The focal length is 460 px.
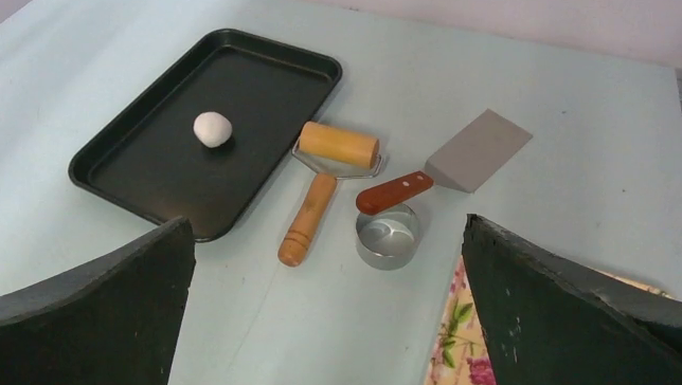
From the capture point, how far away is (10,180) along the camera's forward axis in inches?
22.73

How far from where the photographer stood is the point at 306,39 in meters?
0.73

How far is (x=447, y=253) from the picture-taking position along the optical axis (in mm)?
504

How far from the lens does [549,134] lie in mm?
600

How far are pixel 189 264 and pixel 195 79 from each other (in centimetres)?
59.6

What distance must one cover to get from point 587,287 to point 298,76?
62.9 cm

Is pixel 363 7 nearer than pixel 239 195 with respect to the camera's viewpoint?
No

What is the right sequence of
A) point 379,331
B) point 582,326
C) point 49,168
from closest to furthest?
point 582,326, point 379,331, point 49,168

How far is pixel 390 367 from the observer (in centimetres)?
43.7

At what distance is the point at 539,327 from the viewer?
98mm

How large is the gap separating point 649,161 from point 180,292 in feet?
2.02

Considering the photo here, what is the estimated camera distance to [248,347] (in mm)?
451

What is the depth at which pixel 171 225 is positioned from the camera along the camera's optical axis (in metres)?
0.13

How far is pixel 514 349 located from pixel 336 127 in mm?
524

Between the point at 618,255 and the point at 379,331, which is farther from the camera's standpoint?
the point at 618,255

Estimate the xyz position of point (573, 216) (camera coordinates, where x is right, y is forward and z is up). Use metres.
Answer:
(0.266, 0.527, -0.027)

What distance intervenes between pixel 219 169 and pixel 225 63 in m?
0.21

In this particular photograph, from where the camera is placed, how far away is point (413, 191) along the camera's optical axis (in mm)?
474

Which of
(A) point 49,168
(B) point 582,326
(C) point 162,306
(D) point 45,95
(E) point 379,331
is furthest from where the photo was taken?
(D) point 45,95

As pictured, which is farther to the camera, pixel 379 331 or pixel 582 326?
pixel 379 331

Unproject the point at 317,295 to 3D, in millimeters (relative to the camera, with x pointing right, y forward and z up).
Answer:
(-25, 480, -107)

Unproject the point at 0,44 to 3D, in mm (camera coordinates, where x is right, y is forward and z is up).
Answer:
(-583, 747, 253)

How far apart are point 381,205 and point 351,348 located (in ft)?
0.47
